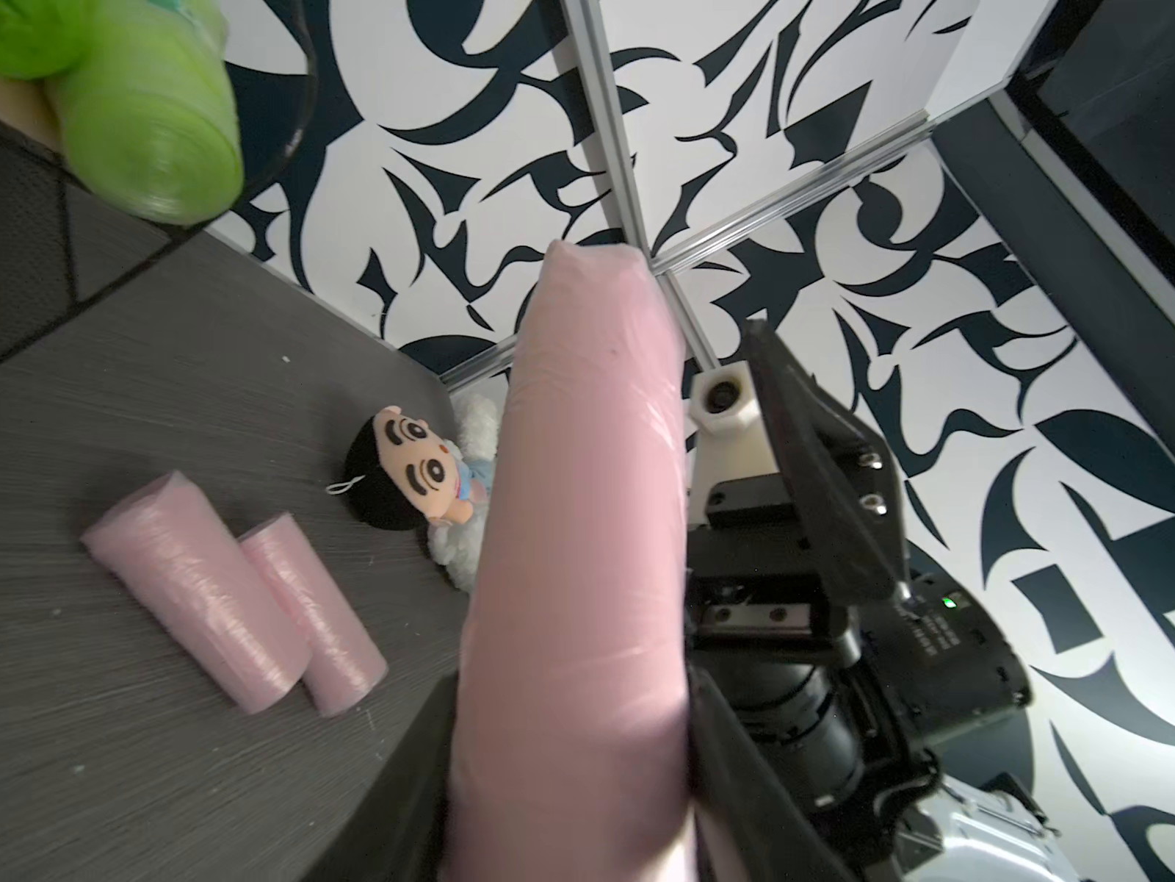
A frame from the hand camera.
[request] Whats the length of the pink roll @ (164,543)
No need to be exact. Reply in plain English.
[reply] 141 mm.
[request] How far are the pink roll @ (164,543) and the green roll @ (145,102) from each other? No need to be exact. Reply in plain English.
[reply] Straight line: 220 mm.
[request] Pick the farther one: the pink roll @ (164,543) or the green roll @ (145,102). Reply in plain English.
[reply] The pink roll is the farther one.
